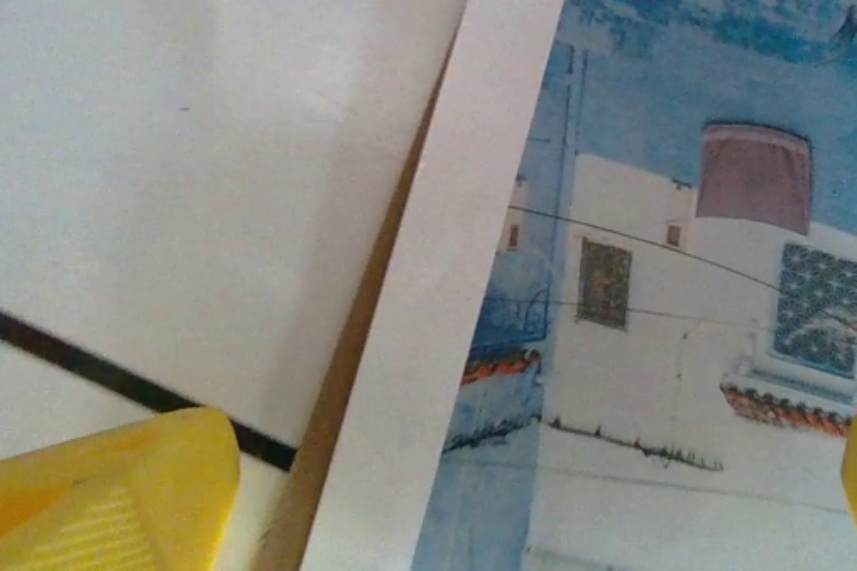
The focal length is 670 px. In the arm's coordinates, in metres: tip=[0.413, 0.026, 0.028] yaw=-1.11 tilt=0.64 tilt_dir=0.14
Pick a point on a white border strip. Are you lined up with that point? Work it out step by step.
White border strip: at (359, 554)
Spot straight below the gripper: (516, 420)
Gap right in the image ≈ -0.025 m
Gap up in the image ≈ -0.020 m
Image right, in the arm's axes = (cos(yaw), sin(yaw)) = (cos(-1.11), sin(-1.11)) = (0.445, -0.896)
Image up, in the arm's axes = (-sin(yaw), cos(yaw)) = (0.896, 0.445)
Move = gap right × image right + gap up × image up = -0.025 × (0.445, -0.896) + (-0.020) × (0.896, 0.445) = (-0.029, 0.014) m
New position = tip + move = (0.413, 0.026) + (-0.029, 0.014) = (0.384, 0.040) m
Distance to move = √((-0.029)² + 0.014²) = 0.032 m
Lined up (within 0.02 m)? 0.032 ≥ 0.02, so no
